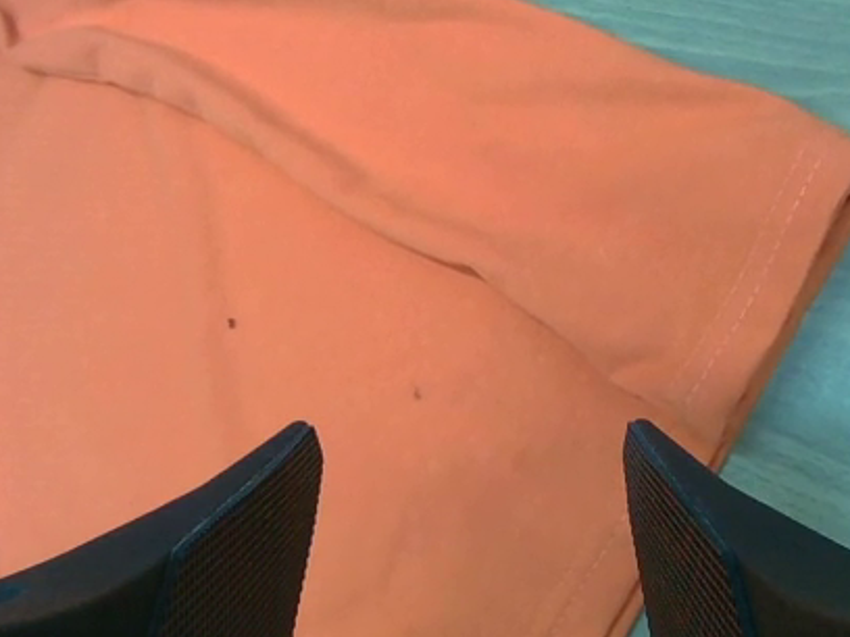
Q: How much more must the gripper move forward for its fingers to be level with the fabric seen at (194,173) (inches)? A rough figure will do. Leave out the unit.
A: 7
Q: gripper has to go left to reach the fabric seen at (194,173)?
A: yes
